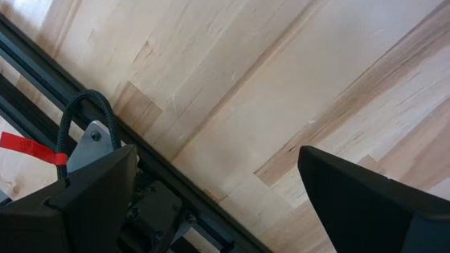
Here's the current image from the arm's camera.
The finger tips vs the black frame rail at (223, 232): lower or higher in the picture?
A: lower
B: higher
B
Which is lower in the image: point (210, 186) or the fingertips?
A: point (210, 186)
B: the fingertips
A
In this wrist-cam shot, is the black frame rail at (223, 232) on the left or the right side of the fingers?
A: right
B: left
A
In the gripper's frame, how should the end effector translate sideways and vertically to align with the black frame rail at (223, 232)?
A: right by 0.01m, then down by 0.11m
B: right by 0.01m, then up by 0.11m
A
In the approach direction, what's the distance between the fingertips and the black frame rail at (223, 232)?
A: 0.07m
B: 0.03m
A
